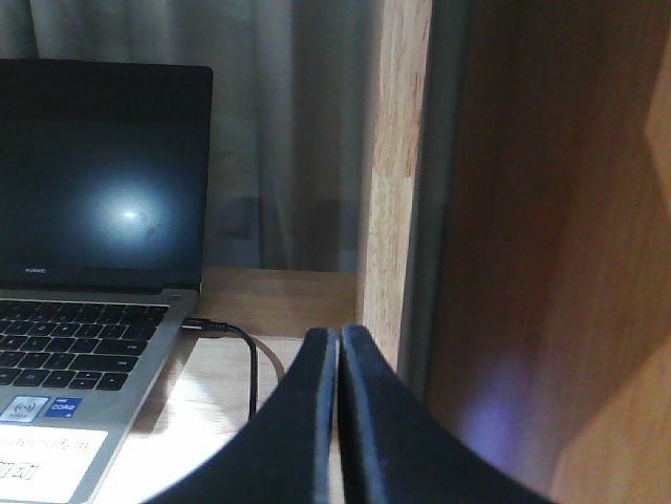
**What planar move lines the claw up with the paper at pixel (45, 461), no forward motion?**
left 173 millimeters, down 171 millimeters

**What's the camera depth reading for the paper at pixel (45, 461)?**
318 millimeters

**Along the direction of approach, how far does the laptop lie ahead of the tips?**
392 millimeters

**left/right distance from the fingertips to the laptop**
left 209 millimeters

